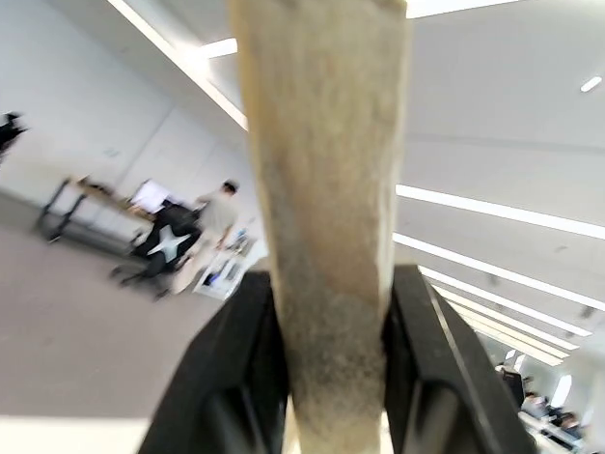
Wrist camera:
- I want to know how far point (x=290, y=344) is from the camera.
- 6.4 centimeters
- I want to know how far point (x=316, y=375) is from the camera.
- 6.6 centimeters
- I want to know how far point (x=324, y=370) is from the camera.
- 6.5 centimeters
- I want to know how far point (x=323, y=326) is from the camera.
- 6.1 centimeters
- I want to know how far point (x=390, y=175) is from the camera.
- 5.6 centimeters
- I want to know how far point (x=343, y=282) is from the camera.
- 5.8 centimeters
